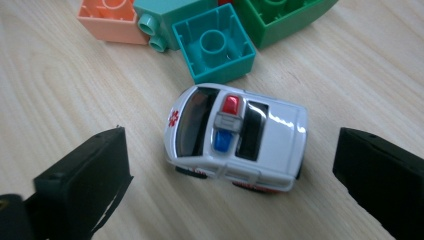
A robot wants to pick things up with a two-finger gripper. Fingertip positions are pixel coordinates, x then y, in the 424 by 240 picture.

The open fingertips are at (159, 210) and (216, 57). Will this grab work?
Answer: Yes

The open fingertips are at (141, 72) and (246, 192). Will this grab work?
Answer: No

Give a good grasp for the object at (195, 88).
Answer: [[210, 202], [242, 84]]

